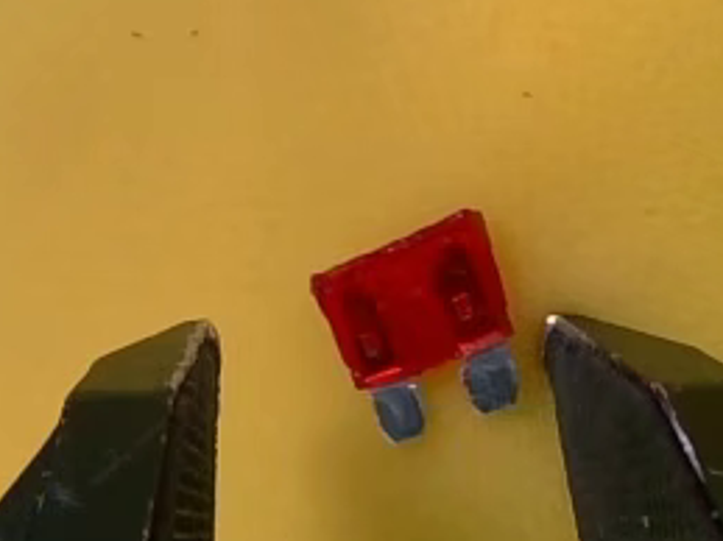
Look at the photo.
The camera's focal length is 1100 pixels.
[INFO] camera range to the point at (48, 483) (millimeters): 70
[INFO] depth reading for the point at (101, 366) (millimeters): 86
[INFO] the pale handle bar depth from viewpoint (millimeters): Not in frame
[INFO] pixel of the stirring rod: Not visible
